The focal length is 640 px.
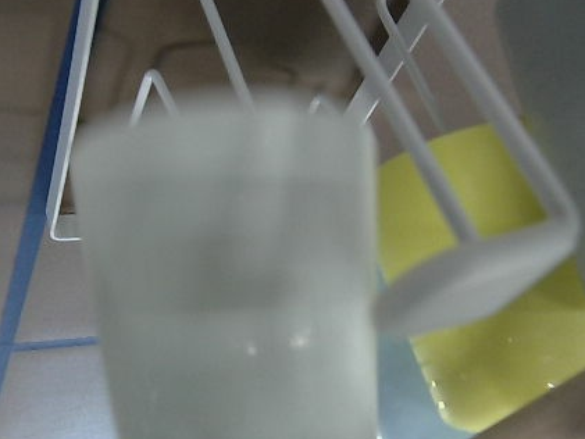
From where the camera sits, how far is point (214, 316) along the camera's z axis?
0.397 feet

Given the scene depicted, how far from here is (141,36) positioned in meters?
0.226

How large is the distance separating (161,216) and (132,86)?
5.44 inches

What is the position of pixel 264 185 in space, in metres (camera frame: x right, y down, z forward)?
(-0.005, -0.006, 0.119)

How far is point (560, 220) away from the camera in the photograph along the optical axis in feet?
0.291

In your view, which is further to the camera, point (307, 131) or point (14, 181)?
point (14, 181)

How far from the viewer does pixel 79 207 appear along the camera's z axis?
138mm

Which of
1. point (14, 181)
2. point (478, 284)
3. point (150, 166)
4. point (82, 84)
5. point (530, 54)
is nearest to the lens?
point (478, 284)

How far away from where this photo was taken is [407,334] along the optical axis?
0.298 feet

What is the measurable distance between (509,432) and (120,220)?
0.311ft

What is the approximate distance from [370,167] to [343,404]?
51 mm

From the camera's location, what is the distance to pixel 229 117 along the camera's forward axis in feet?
0.381

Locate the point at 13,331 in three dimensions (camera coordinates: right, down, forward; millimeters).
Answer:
(-162, 65, 362)

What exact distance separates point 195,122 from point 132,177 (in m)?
0.017

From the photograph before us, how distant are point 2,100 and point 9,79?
0.010 m

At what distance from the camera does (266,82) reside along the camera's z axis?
0.265 m

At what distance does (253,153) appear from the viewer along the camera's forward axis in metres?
0.117

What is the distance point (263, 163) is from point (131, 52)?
134 mm

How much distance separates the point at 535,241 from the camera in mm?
85

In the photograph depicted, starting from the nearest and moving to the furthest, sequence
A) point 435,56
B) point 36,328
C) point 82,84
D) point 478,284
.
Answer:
point 478,284 < point 82,84 < point 435,56 < point 36,328

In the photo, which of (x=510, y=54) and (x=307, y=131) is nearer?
(x=307, y=131)

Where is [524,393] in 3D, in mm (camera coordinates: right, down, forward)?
(65, 49, 184)

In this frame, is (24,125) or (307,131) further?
(24,125)
